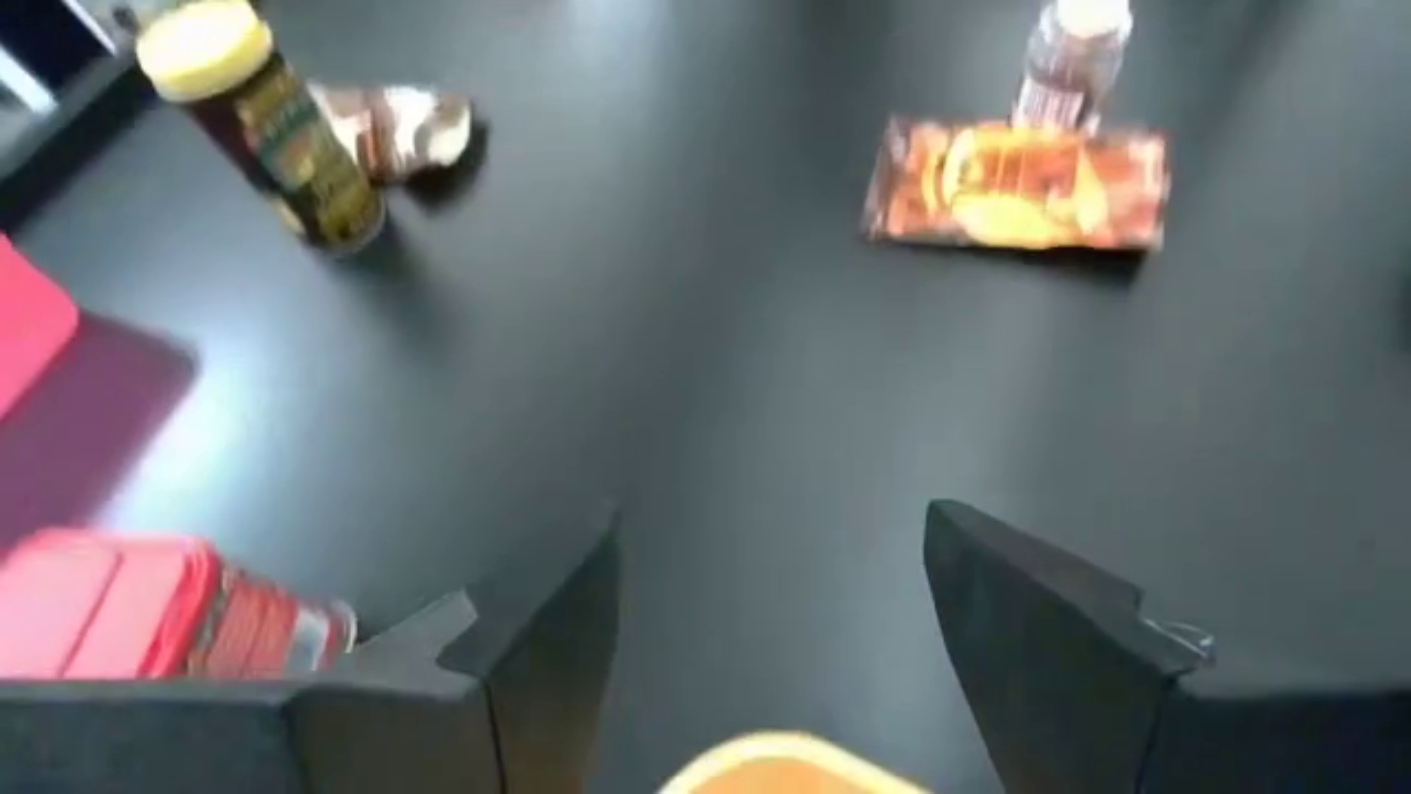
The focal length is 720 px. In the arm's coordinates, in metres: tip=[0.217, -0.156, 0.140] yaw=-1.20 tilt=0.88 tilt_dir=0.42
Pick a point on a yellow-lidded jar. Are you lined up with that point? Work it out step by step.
Yellow-lidded jar: at (212, 65)
Going straight down, the gripper lands at: (773, 687)
Offset right in the image ≈ -0.213 m
Offset up in the image ≈ 0.222 m
Image right, in the arm's axes = (cos(yaw), sin(yaw)) = (cos(-1.20), sin(-1.20)) = (0.362, -0.932)
Image up, in the arm's axes = (-sin(yaw), cos(yaw)) = (0.932, 0.362)
Move = offset right × image right + offset up × image up = -0.213 × (0.362, -0.932) + 0.222 × (0.932, 0.362) = (0.130, 0.279) m
New position = tip + move = (0.217, -0.156) + (0.130, 0.279) = (0.347, 0.123) m
Distance to move = √(0.130² + 0.279²) = 0.308 m
Lined up (within 0.02 m)? 0.308 ≥ 0.02, so no
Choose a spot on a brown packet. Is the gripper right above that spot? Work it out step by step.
Brown packet: at (997, 186)
Going straight down, the gripper lands at: (773, 687)
Offset right in the image ≈ 0.114 m
Offset up in the image ≈ 0.212 m
Image right, in the arm's axes = (cos(yaw), sin(yaw)) = (cos(-1.20), sin(-1.20)) = (0.362, -0.932)
Image up, in the arm's axes = (-sin(yaw), cos(yaw)) = (0.932, 0.362)
Move = offset right × image right + offset up × image up = 0.114 × (0.362, -0.932) + 0.212 × (0.932, 0.362) = (0.239, -0.030) m
New position = tip + move = (0.217, -0.156) + (0.239, -0.030) = (0.456, -0.186) m
Distance to move = √(0.239² + (-0.030)²) = 0.241 m
Lined up (within 0.02 m)? 0.241 ≥ 0.02, so no
